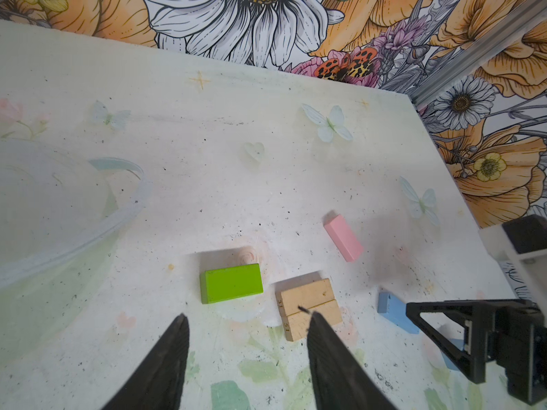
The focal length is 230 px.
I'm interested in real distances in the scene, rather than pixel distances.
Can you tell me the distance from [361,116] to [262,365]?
47.6 cm

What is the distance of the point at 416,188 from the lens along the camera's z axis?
1.677ft

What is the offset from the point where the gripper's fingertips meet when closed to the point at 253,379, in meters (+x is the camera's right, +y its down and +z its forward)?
(-0.011, 0.120, 0.147)

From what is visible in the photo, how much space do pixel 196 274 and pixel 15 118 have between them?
0.247 m

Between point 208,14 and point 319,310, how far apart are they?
41.6 cm

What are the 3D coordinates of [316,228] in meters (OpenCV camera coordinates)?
(0.062, 0.032, 0.350)

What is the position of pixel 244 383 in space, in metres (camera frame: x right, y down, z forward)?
(-0.030, 0.168, 0.237)

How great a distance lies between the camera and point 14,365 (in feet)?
0.534

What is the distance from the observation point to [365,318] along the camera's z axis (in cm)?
33.5

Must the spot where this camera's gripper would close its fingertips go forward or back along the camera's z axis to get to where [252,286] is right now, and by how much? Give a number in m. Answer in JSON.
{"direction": "forward", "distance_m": 0.150}

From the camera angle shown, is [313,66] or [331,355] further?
[313,66]

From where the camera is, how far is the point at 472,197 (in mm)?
652

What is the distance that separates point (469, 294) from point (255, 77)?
1.752ft

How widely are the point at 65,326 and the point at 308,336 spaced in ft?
0.711

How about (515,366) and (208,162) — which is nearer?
(515,366)

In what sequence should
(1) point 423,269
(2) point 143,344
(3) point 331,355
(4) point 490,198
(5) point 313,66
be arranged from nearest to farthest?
(3) point 331,355
(2) point 143,344
(1) point 423,269
(5) point 313,66
(4) point 490,198

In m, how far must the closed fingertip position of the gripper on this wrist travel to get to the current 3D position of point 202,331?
0.169

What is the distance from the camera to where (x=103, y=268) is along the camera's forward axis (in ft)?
0.688

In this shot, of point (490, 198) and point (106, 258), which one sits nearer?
point (106, 258)

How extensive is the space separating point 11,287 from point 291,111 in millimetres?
415

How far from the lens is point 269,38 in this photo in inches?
15.57

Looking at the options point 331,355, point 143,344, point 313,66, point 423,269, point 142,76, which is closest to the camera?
point 331,355

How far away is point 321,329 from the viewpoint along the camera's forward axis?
0.086 m

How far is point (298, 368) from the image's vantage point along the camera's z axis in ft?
0.878

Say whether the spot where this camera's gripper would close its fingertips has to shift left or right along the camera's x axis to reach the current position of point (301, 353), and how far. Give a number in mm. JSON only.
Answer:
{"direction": "right", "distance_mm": 41}

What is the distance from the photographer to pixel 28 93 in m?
0.227

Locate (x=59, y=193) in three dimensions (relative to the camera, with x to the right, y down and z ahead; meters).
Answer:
(-0.217, -0.010, 0.212)
